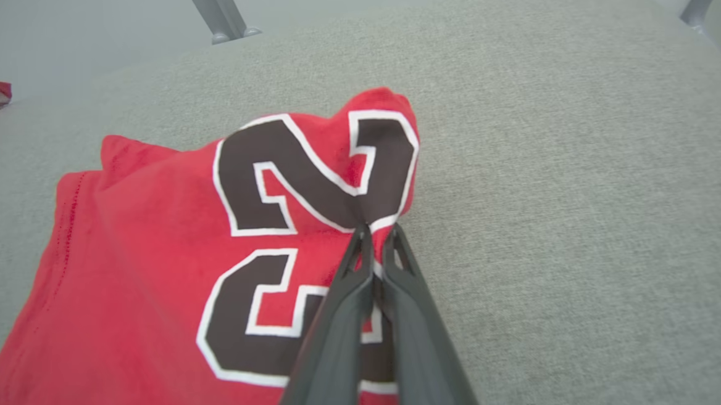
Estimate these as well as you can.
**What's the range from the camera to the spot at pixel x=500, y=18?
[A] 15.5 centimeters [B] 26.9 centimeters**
B

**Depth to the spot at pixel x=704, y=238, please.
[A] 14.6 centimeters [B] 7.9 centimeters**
A

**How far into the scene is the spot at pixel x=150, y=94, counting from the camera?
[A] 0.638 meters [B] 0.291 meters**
B

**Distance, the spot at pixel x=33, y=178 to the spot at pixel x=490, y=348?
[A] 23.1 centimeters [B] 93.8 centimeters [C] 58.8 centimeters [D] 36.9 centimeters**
D

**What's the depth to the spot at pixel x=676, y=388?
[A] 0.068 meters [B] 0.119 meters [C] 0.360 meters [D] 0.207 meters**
B

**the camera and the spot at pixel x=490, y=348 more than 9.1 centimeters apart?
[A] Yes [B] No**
A

